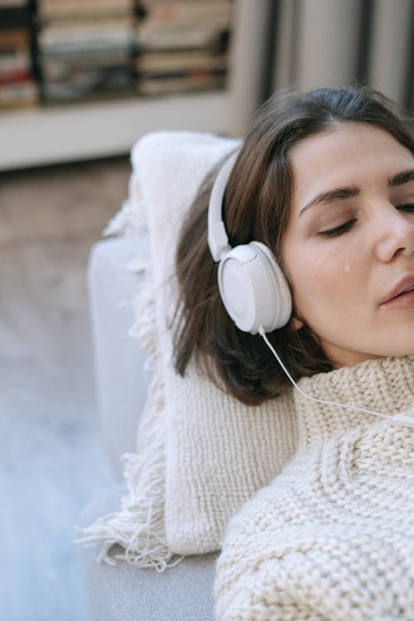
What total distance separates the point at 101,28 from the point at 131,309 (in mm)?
1758

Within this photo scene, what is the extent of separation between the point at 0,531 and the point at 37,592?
0.18 meters

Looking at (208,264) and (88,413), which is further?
(88,413)

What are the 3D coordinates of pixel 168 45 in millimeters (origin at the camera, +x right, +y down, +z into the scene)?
(-143, -986, 2916)

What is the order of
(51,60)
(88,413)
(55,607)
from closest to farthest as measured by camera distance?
1. (55,607)
2. (88,413)
3. (51,60)

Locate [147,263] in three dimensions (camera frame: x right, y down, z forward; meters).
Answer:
(-0.11, -0.08, 1.39)

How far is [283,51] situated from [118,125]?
799mm

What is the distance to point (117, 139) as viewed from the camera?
120 inches

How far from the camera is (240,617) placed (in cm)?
79

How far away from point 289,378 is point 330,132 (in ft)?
1.16

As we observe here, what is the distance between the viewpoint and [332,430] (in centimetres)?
102

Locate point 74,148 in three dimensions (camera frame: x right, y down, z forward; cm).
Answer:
(-51, -62, 302)

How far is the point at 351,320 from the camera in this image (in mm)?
989

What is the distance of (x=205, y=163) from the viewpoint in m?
1.41

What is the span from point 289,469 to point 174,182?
60 cm

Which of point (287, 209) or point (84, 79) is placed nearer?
point (287, 209)

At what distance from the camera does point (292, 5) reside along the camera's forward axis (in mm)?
2445

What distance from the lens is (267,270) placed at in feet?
3.34

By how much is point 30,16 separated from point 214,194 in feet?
6.47

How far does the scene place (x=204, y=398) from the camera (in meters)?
1.16

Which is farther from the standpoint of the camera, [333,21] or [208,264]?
[333,21]

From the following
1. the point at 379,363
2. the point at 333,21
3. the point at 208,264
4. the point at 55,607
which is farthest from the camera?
the point at 333,21

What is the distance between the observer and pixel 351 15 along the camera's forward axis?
2244 millimetres
